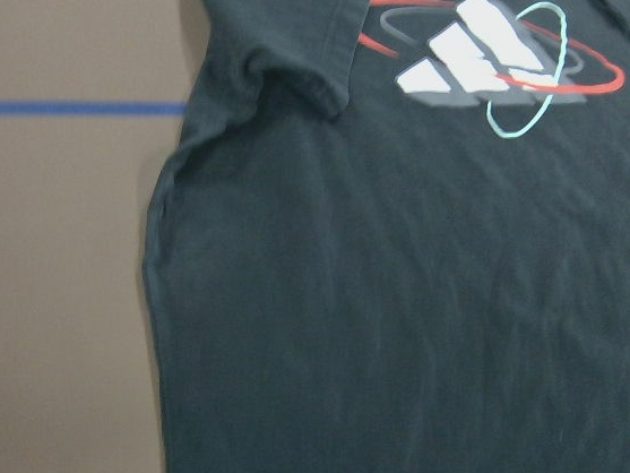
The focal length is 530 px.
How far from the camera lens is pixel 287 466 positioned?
27.6 centimetres

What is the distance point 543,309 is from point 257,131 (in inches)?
8.78

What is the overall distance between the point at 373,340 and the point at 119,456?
148mm

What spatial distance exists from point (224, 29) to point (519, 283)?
263mm

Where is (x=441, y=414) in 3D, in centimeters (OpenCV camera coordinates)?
(7.4, 10.4, 30.5)

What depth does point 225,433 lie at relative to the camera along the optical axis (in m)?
0.275

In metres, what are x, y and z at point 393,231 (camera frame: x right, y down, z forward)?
(0.051, -0.003, 0.341)

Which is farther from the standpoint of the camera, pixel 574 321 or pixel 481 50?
pixel 481 50

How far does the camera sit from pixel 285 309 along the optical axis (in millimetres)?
304

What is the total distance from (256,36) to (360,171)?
0.115 m

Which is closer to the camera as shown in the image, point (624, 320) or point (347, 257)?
point (347, 257)

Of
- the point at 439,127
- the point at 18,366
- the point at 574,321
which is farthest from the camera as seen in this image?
the point at 439,127

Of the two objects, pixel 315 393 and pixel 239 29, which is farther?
pixel 239 29

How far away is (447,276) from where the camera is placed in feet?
1.105

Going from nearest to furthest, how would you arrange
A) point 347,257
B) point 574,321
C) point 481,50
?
point 347,257 < point 574,321 < point 481,50

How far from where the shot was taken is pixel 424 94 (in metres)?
0.393

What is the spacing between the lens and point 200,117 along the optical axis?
0.338 metres

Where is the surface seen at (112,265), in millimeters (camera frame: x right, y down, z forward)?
(-113, 16, 297)

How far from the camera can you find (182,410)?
276 millimetres

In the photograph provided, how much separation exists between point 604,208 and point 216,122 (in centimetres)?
29.4

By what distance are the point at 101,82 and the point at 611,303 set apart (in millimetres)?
374

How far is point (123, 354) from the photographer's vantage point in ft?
0.921

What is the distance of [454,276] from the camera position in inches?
13.32
